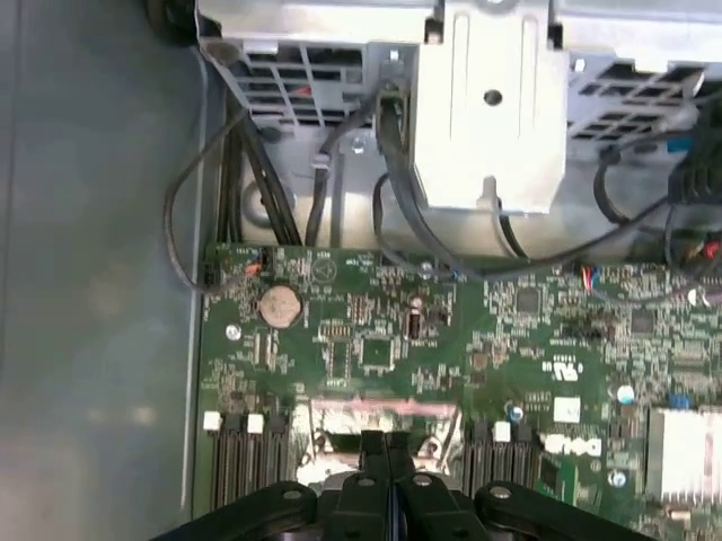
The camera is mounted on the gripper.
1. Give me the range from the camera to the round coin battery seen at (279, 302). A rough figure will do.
22 centimetres.
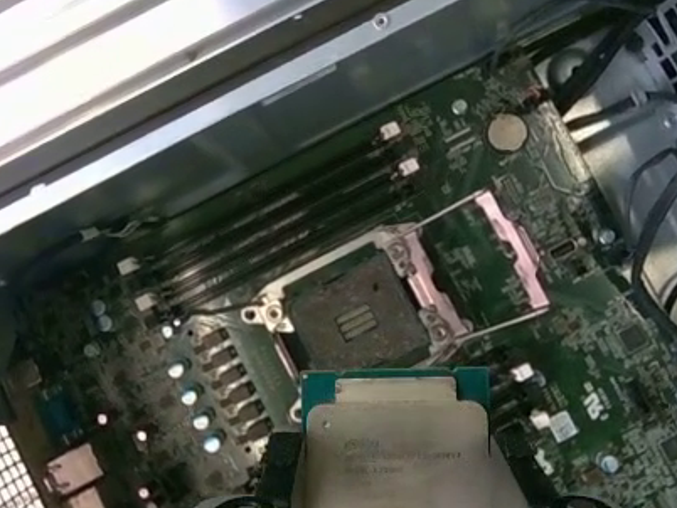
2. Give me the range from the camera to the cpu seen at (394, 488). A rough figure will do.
16 centimetres.
